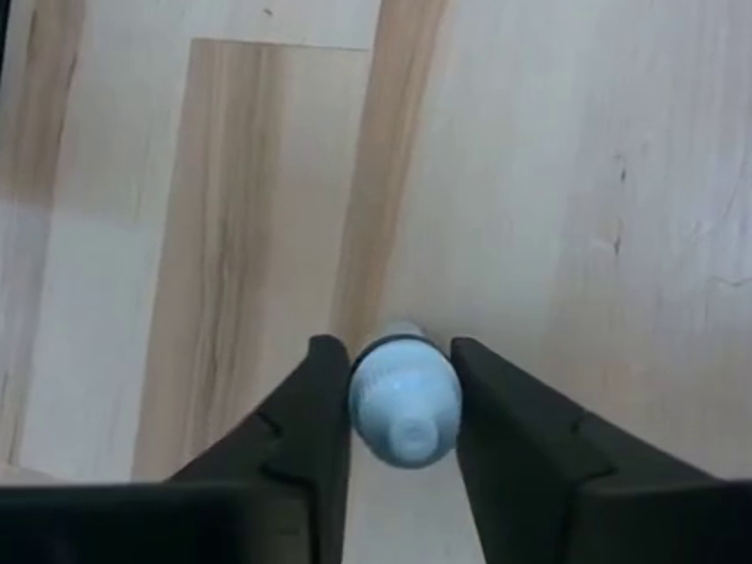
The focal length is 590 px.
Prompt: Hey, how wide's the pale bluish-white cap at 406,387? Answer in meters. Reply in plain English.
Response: Measured across, the pale bluish-white cap at 406,387 comes to 0.019 meters.

